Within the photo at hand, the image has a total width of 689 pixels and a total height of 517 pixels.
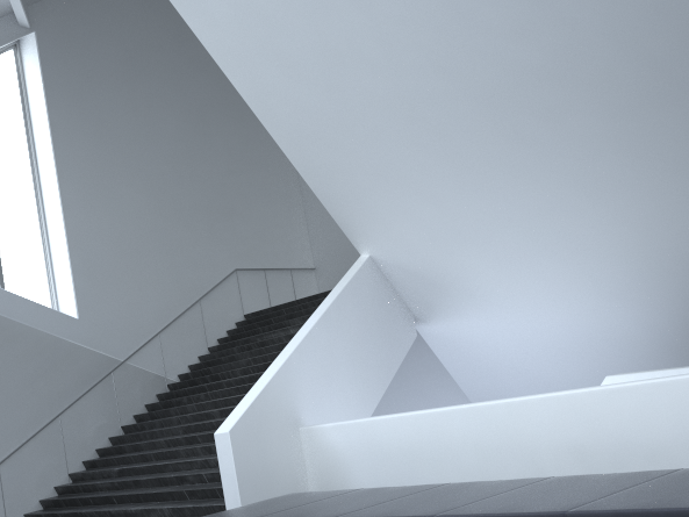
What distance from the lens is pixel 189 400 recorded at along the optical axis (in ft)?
64.7

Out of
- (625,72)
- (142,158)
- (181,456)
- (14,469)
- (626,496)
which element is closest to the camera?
(626,496)

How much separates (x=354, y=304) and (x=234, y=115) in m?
10.1

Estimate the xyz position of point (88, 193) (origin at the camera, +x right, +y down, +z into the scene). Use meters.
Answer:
(-5.20, -1.32, 20.88)

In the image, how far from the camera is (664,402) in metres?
10.1

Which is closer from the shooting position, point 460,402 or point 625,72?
point 625,72

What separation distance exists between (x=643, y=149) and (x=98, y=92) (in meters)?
13.3

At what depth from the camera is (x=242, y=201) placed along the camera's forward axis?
82.7 ft

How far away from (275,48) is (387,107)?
5.56 ft

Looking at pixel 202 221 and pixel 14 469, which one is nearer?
pixel 14 469

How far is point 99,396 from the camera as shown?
785 inches

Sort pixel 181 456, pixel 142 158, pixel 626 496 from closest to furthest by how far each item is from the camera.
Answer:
pixel 626 496, pixel 181 456, pixel 142 158

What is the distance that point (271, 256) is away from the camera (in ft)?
84.5

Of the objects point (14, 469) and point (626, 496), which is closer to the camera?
point (626, 496)

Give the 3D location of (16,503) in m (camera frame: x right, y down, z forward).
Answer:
(-5.69, 4.26, 17.81)

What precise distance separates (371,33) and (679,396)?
5.58 metres

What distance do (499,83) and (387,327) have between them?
694 cm

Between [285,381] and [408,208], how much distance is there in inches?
137

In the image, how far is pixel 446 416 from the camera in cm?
1226

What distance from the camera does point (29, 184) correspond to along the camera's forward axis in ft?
67.0

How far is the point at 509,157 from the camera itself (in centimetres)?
1337

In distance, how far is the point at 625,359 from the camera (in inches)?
662

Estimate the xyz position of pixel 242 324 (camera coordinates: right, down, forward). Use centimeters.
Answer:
(-237, 153, 2380)
